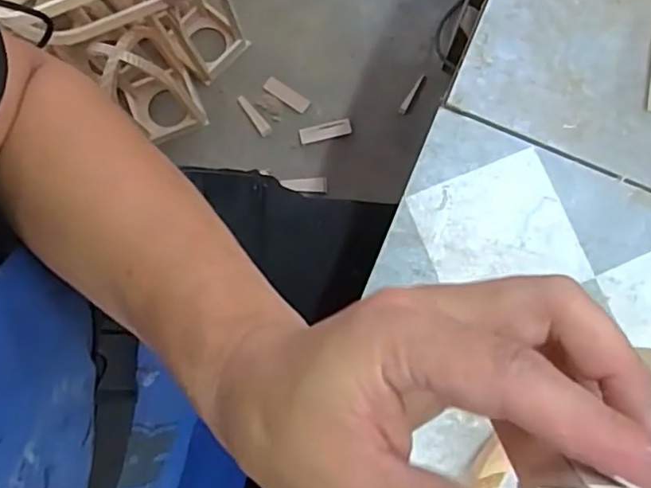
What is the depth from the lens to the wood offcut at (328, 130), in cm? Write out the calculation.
Edge pixels: (298, 138), (351, 125)
Physical size parallel to the image plane ≈ 10.8 cm
Size in the image = √((351 − 298)² + (138 − 125)²) = 55 px
Focal length ≈ 580 px
Distance = focal length × physical size / size in the image = 580 × 10.8 / 55 = 113.9 cm
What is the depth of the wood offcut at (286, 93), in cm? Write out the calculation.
Edge pixels: (265, 81), (307, 110)
Physical size parallel to the image plane ≈ 10.1 cm
Size in the image = √((307 − 265)² + (110 − 81)²) = 51 px
Distance = focal length × physical size / size in the image = 580 × 10.1 / 51 = 114.9 cm
